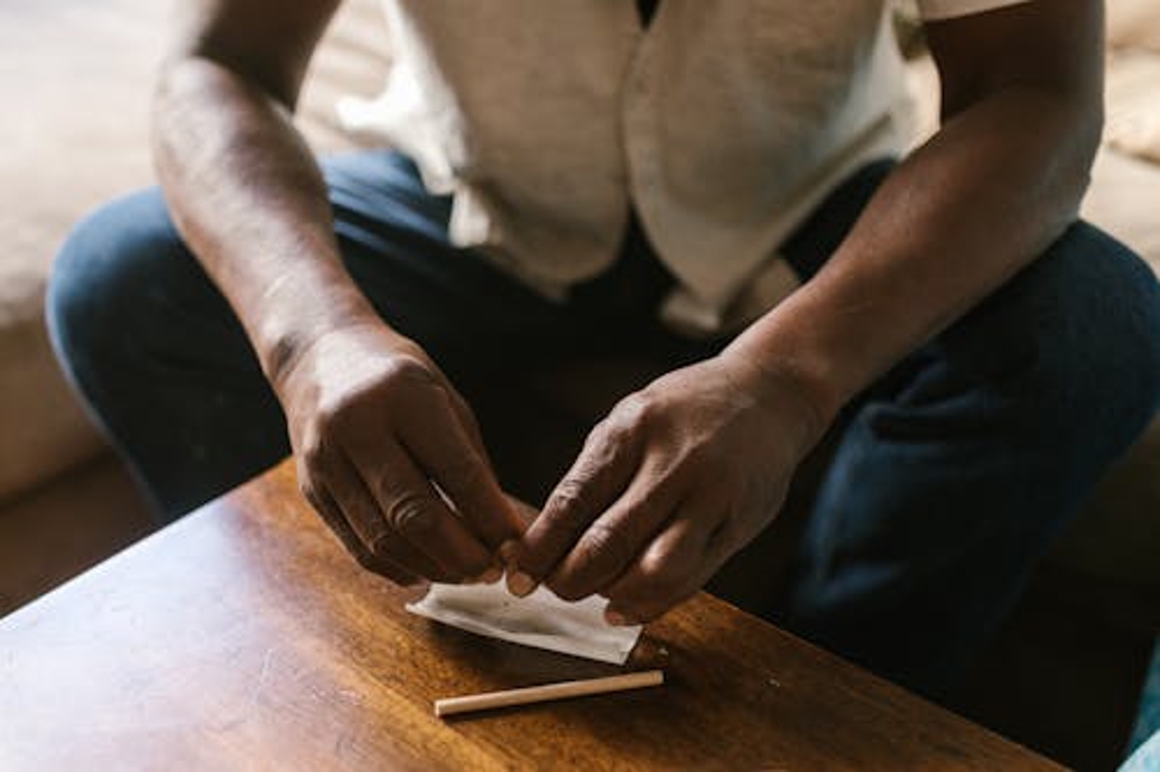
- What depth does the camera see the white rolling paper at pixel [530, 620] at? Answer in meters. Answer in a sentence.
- The white rolling paper at pixel [530, 620] is at a depth of 0.812m.
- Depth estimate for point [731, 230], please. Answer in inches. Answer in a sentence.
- The camera sees point [731, 230] at a depth of 40.3in.
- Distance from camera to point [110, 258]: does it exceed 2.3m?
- no
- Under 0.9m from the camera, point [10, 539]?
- no
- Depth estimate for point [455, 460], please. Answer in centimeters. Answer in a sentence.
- Point [455, 460] appears at a camera distance of 77.7cm.
